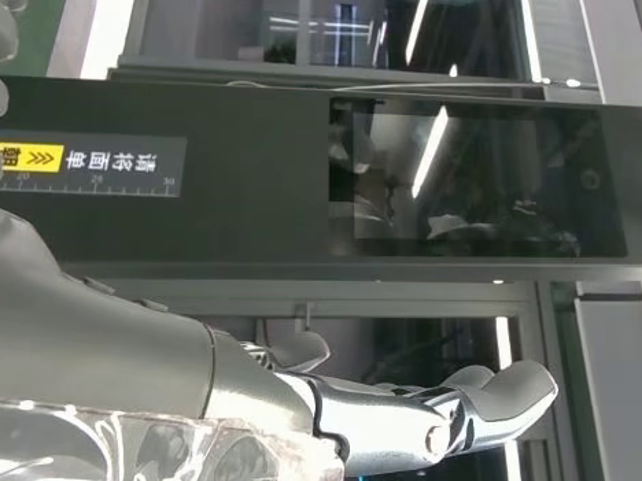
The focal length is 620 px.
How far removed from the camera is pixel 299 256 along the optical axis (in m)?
0.45

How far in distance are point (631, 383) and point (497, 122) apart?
2.75 metres

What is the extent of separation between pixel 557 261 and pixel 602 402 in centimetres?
266.7

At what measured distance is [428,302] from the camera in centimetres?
324.6

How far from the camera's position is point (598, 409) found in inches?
107.79

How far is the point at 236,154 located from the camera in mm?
483

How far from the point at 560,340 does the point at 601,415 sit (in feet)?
1.53

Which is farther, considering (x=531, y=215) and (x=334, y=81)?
(x=334, y=81)

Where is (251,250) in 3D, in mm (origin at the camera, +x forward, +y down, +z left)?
(455, 6, 49)

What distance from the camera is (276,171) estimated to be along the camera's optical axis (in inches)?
18.76

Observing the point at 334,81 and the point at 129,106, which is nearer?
the point at 129,106

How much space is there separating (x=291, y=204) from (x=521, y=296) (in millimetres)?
2996

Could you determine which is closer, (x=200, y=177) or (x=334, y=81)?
(x=200, y=177)

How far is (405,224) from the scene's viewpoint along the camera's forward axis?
0.46m

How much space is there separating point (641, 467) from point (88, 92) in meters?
2.90

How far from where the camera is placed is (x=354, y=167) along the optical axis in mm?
480

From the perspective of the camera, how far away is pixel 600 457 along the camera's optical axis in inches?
104.74

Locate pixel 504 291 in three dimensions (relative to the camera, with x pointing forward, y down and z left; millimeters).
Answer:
(3248, 277, -1006)

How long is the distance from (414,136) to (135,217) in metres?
0.22

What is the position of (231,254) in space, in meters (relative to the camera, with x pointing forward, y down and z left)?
(0.454, 0.009, 0.063)

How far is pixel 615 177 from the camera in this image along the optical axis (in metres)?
0.48
